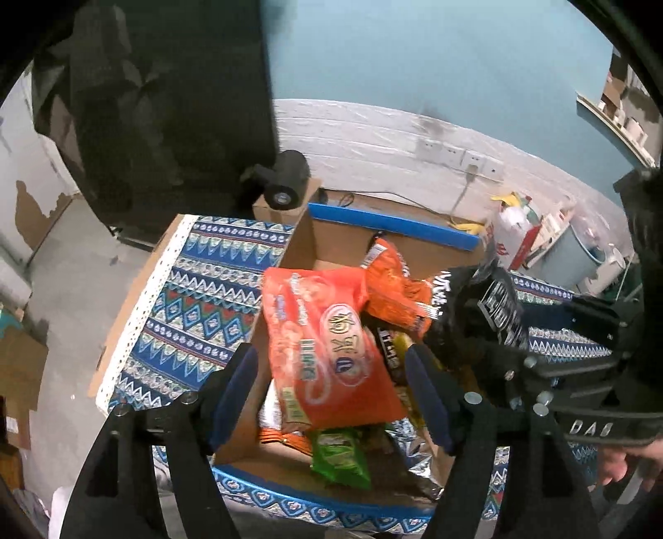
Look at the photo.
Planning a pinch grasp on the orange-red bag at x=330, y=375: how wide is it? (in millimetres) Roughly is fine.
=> 88 mm.
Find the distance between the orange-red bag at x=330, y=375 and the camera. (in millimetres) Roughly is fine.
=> 191 mm.
